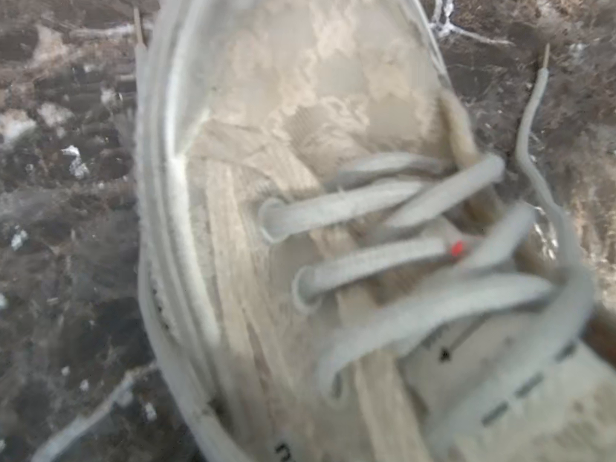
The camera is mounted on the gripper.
What forward advance puts the fingertips level with the beige shoe? Reply in plain English.
For the fingertips to be even with the beige shoe, the arm must advance 2.5 centimetres.
Vertically, in the gripper's view, how far is the beige shoe from the jaws' center line? Reply in plain English.
In tool coordinates, the vertical delta from the gripper's pointing axis to the beige shoe is 5.7 centimetres up.
How much do the fingers need to go left or right to get in line with the beige shoe? Reply in plain English.
The off-center distance of the beige shoe from the gripper centerline is 0.7 centimetres to the left.
